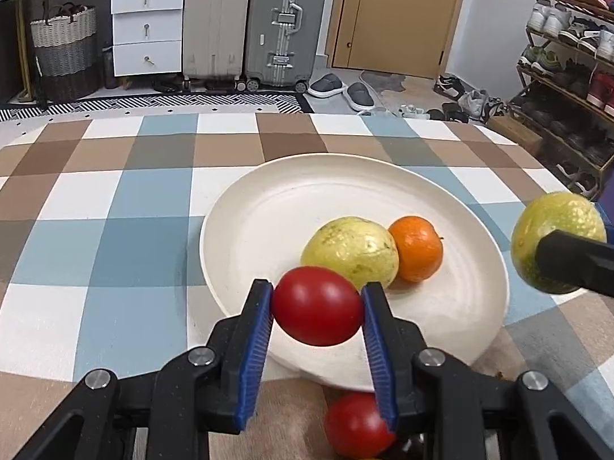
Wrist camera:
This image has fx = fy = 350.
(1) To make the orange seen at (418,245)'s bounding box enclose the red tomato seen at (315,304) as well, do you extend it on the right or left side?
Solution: left
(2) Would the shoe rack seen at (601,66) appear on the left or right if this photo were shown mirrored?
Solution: left
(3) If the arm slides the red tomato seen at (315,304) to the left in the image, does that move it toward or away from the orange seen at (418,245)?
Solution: away from
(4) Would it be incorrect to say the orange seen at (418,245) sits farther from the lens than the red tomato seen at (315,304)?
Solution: no
